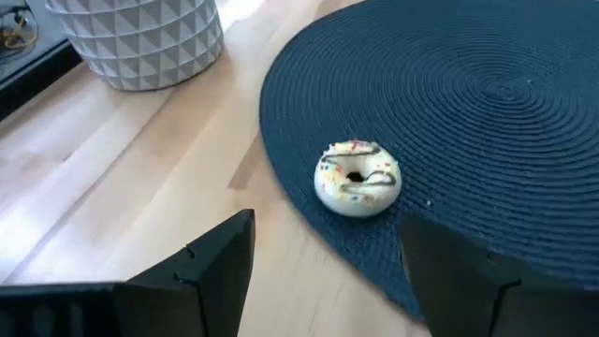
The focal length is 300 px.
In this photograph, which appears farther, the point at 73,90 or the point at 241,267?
the point at 73,90

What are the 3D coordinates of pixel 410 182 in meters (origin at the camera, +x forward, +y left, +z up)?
(0.185, -0.066, -0.006)

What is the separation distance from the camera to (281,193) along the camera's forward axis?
0.636 ft

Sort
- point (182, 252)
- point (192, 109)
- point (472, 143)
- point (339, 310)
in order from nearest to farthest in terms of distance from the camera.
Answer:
point (182, 252)
point (339, 310)
point (472, 143)
point (192, 109)

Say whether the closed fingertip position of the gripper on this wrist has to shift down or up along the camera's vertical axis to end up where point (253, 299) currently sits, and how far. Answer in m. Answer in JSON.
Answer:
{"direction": "down", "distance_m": 0.046}

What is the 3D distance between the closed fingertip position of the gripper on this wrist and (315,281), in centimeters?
6.1

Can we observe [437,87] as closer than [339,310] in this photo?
No

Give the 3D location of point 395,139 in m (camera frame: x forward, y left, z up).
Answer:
(0.210, -0.065, 0.023)

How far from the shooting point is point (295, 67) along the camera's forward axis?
0.903 ft

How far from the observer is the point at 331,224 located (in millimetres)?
171

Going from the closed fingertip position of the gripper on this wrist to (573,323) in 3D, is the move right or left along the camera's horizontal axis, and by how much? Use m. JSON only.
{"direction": "right", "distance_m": 0.032}

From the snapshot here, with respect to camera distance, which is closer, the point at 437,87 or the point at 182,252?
the point at 182,252

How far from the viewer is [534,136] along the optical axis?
0.201 meters

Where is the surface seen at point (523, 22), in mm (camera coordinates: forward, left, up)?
(299, -221, 148)

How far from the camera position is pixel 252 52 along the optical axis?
1.008 ft

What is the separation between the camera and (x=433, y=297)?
0.273 feet

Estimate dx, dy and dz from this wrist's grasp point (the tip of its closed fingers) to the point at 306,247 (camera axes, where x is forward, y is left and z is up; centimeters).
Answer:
(6.0, 0.8, -2.3)

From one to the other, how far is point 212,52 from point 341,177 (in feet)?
0.651

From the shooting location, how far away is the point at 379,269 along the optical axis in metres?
0.153

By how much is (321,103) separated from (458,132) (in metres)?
0.102

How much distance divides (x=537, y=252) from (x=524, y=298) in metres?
0.126

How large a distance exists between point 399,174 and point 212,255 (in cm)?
13.0

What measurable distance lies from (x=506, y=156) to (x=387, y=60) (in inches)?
5.24

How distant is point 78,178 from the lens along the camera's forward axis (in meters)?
0.217

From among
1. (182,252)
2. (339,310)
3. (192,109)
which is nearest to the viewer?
(182,252)

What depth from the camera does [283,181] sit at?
0.193 meters
